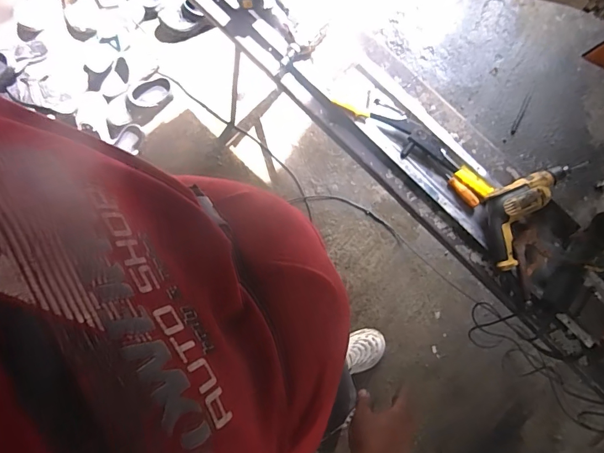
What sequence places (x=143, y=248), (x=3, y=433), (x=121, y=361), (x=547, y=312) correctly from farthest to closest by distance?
(x=547, y=312) → (x=143, y=248) → (x=121, y=361) → (x=3, y=433)

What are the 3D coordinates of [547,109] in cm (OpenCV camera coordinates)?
(94.0, -44.9, 147.1)

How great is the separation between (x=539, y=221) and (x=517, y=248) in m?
0.119

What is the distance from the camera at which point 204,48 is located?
1.555 m

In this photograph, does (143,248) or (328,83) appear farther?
(328,83)

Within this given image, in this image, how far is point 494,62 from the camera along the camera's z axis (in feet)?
4.950

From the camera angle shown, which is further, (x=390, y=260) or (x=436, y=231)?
(x=390, y=260)

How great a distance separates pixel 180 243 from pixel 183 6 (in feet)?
5.027

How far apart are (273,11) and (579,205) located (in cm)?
125.1

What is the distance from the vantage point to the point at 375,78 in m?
1.007

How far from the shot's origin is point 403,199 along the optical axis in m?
0.994

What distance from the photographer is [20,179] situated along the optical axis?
0.223 metres

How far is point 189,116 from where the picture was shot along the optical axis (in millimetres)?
1537

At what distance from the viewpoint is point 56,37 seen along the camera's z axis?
152.8cm

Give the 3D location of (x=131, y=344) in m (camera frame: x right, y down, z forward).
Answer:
(-0.084, 0.059, 0.218)

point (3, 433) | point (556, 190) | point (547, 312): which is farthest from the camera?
point (556, 190)

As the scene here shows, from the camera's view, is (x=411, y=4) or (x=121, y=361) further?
(x=411, y=4)

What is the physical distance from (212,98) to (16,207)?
1424 mm

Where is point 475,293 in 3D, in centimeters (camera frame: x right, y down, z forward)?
(60.9, 23.3, 139.7)

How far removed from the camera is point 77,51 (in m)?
1.509

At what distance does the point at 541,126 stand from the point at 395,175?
865mm

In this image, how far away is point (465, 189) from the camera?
960 millimetres

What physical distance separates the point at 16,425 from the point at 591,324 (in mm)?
1075
